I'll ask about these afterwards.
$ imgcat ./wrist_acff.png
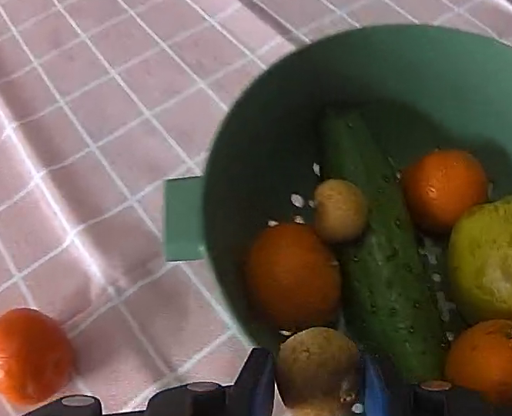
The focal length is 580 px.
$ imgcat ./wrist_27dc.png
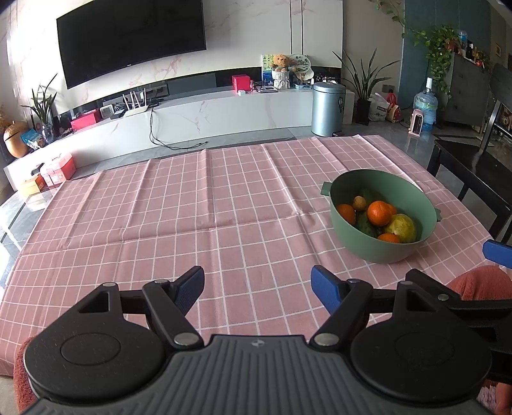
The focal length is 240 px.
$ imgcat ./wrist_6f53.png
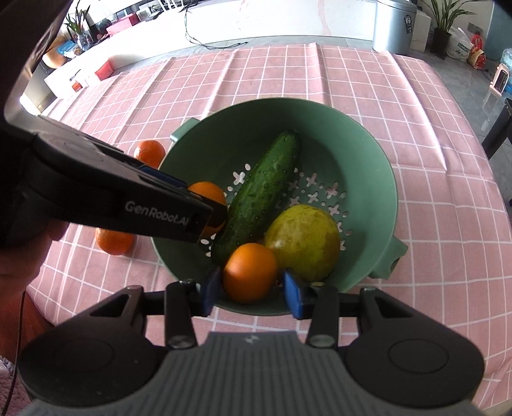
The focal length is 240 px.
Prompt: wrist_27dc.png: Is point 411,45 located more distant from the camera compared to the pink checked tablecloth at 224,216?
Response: yes

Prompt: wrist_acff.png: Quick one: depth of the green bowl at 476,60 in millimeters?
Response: 265

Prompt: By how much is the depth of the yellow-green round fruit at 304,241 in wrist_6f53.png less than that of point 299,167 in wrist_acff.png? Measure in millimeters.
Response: 105

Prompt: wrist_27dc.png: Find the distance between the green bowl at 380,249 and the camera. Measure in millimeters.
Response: 299

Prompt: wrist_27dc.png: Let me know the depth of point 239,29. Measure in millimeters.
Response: 1457

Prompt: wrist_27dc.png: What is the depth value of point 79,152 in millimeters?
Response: 1531

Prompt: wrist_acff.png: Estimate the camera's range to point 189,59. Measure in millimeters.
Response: 362

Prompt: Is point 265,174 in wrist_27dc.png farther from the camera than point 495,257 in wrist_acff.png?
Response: yes

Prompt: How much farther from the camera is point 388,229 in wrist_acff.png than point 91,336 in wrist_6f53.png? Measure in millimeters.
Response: 195

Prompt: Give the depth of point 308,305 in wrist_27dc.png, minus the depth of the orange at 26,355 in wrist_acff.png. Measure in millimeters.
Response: 85

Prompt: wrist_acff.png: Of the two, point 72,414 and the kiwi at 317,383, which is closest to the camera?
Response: point 72,414

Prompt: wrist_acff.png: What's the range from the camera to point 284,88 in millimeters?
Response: 253

